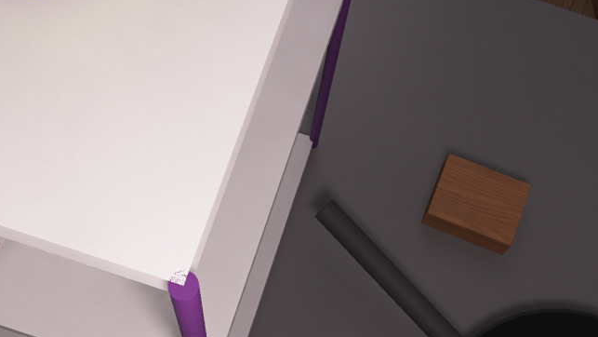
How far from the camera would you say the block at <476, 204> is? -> 851 mm
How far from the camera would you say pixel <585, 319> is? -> 811 mm
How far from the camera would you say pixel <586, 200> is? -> 894 mm
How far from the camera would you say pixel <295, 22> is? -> 616 mm
